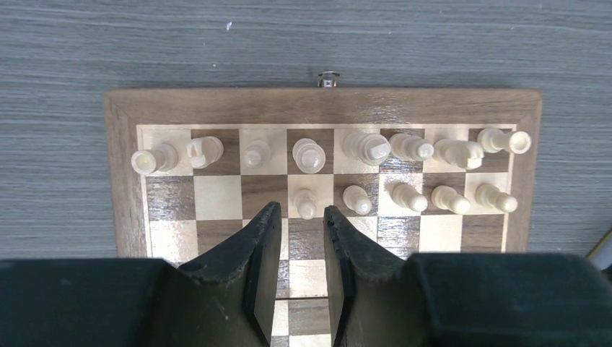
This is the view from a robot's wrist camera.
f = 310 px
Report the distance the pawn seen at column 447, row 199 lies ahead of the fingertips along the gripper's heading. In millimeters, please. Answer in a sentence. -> Along where the gripper points, the separation between its tips and the pawn seen at column 447, row 199 is 34mm.
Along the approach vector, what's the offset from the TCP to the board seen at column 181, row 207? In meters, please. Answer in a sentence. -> To be level with the board seen at column 181, row 207, the gripper must still advance 0.033m.
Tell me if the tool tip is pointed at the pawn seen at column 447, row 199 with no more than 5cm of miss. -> no
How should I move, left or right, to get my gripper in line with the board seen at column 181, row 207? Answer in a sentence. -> The side of the gripper that the board seen at column 181, row 207 is on is the left.
